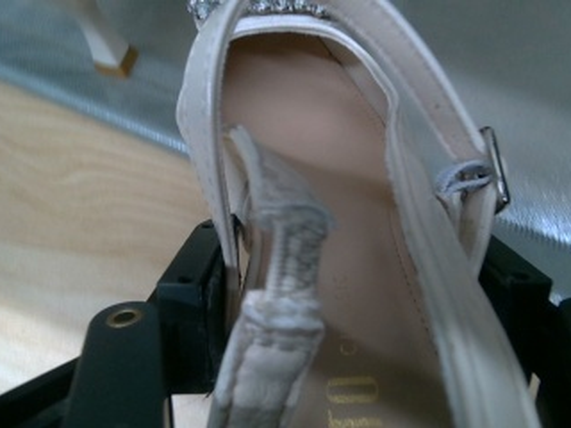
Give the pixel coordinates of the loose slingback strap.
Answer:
(281, 259)

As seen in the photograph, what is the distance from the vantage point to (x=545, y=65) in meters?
0.17

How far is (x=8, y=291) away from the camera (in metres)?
0.17

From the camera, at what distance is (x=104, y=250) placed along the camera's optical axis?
167 millimetres

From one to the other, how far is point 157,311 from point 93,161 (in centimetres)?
13.1

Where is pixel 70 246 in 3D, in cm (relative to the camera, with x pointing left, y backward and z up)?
(9.2, -16.9, -1.4)

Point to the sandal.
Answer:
[343, 268]

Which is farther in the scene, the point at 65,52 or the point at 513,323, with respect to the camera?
the point at 65,52

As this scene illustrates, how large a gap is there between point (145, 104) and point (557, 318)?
177mm

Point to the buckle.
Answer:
(495, 164)

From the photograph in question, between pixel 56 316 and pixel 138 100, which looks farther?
pixel 138 100

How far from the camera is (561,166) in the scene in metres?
0.16

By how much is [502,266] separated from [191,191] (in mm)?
128

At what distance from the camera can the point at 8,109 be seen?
0.19m

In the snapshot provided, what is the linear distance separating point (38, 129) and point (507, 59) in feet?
0.73

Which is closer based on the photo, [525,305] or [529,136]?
[525,305]

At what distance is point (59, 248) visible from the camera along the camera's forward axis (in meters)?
0.17

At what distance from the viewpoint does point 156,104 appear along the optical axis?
0.598 feet

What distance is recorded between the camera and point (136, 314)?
0.07 meters

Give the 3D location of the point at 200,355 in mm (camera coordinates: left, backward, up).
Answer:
(16, -75, -27)
